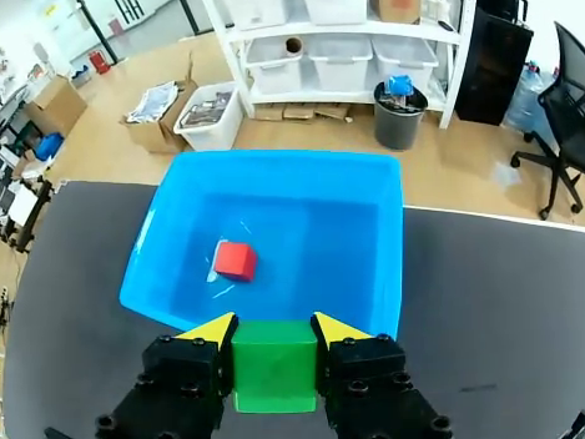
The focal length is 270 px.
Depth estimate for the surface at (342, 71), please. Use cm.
From the viewpoint of this photo, the surface at (342, 71) is 109.7 cm away.
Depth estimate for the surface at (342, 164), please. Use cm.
From the viewpoint of this photo, the surface at (342, 164) is 22.4 cm away.
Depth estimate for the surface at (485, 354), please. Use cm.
From the viewpoint of this photo, the surface at (485, 354) is 17.5 cm away.
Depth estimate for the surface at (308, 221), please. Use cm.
From the viewpoint of this photo, the surface at (308, 221) is 27.0 cm away.
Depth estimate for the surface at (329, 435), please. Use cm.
From the viewpoint of this photo, the surface at (329, 435) is 17.1 cm away.
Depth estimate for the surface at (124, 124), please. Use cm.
From the viewpoint of this photo, the surface at (124, 124) is 125.0 cm away.
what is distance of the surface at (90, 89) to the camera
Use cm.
The surface at (90, 89) is at a depth of 249.8 cm.
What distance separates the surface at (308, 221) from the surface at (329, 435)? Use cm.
distance from the surface at (308, 221) to the surface at (329, 435) is roughly 21.2 cm
